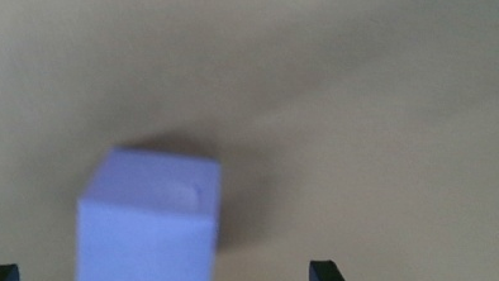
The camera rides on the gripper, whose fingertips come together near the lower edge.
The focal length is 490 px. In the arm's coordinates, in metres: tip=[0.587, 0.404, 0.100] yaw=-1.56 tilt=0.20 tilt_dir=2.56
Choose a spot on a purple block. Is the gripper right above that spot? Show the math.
Purple block: at (148, 204)
Spot straight below the gripper: (194, 160)
Offset right in the picture ≈ -0.016 m
Offset up in the picture ≈ -0.004 m
Picture right, in the arm's axes = (cos(yaw), sin(yaw)) = (cos(-1.56), sin(-1.56)) = (0.011, -1.000)
Picture up, in the arm's axes = (-sin(yaw), cos(yaw)) = (1.000, 0.011)
Move = offset right × picture right + offset up × picture up = -0.016 × (0.011, -1.000) + (-0.004) × (1.000, 0.011) = (-0.004, 0.016) m
Target = tip + move = (0.587, 0.404) + (-0.004, 0.016) = (0.583, 0.420) m
Distance to move = √((-0.004)² + 0.016²) = 0.016 m
Lined up (within 0.02 m)? 0.016 < 0.02, so yes
